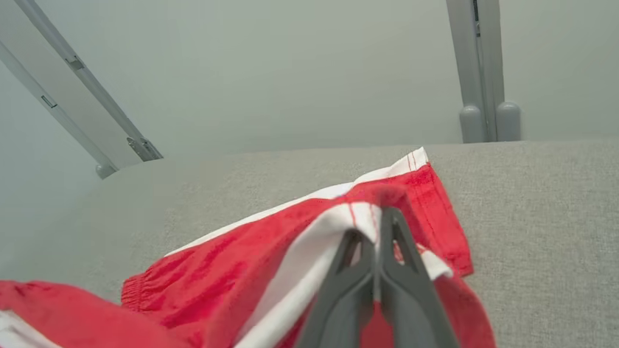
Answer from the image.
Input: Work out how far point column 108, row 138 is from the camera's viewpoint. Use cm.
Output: 110.3 centimeters
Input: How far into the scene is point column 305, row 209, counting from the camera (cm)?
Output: 34.4 centimeters
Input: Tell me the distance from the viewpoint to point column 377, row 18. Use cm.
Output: 59.2 centimeters
